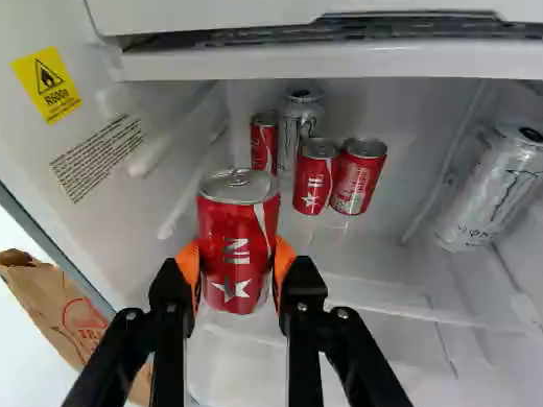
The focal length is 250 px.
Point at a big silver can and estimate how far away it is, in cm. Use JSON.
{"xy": [495, 187], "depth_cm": 25.3}
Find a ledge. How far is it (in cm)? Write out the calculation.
Location: (308, 63)
Opposite edges: (339, 43), (339, 77)
Size in the image = 77 - 43 = 34 px
Real size ≈ 1.7 cm
Depth = focal length * real size / size in the image = 250 * 1.7 / 34 = 12.5 cm
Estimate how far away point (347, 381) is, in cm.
10.9
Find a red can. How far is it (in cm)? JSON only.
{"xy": [237, 243], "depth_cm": 17.1}
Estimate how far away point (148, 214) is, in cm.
24.3
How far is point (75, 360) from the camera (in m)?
0.59
